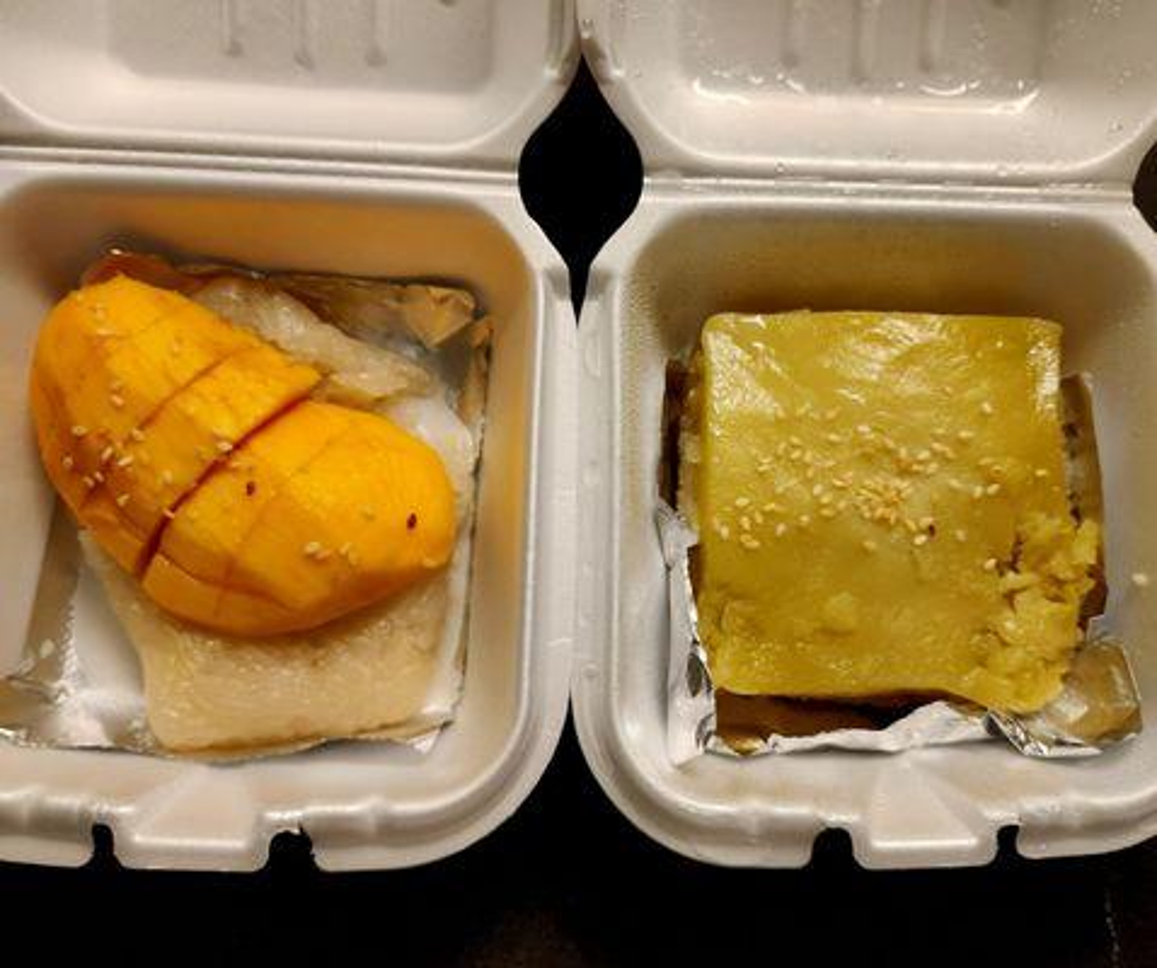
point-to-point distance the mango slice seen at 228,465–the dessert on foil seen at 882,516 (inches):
6.5
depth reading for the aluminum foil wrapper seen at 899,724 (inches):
18.7
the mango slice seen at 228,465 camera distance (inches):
18.3
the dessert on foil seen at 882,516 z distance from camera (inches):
18.8
